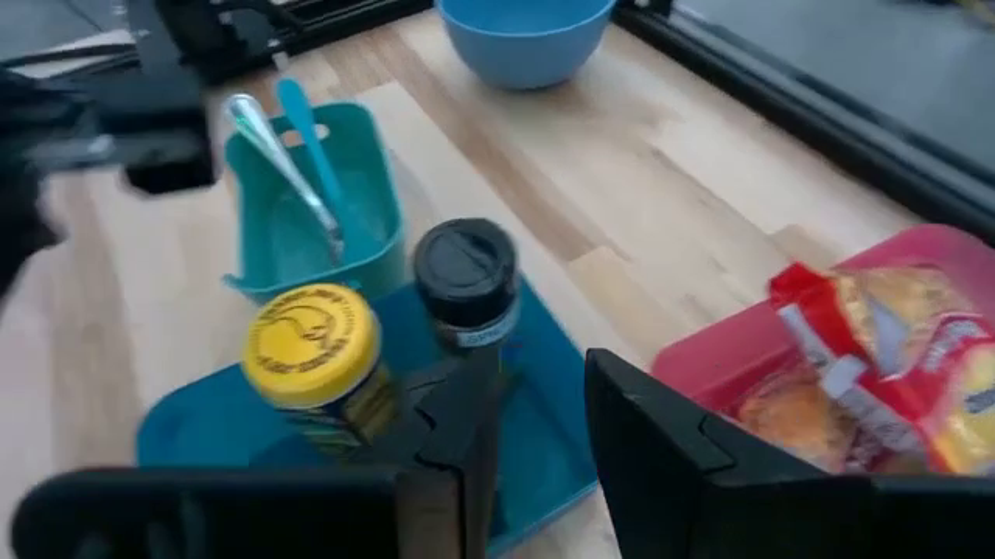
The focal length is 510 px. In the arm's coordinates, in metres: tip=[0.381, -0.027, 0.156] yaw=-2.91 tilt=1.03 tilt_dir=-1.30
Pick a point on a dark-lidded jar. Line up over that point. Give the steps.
Dark-lidded jar: at (465, 272)
Where the gripper would land: (543, 536)
Gap right in the picture ~ -0.027 m
Gap up in the picture ~ 0.075 m
Picture right, in the arm's axes = (cos(yaw), sin(yaw)) = (cos(-2.91), sin(-2.91)) = (-0.973, -0.230)
Picture up, in the arm's axes = (-sin(yaw), cos(yaw)) = (0.230, -0.973)
Move = gap right * picture right + gap up * picture up = -0.027 * (-0.973, -0.230) + 0.075 * (0.230, -0.973) = (0.044, -0.067) m
Target = tip + move = (0.381, -0.027) + (0.044, -0.067) = (0.425, -0.094) m
Length of the move = sqrt(0.044**2 + (-0.067)**2) = 0.080 m
Lined up before moving (within 0.02 m)? 0.080 >= 0.02, so no
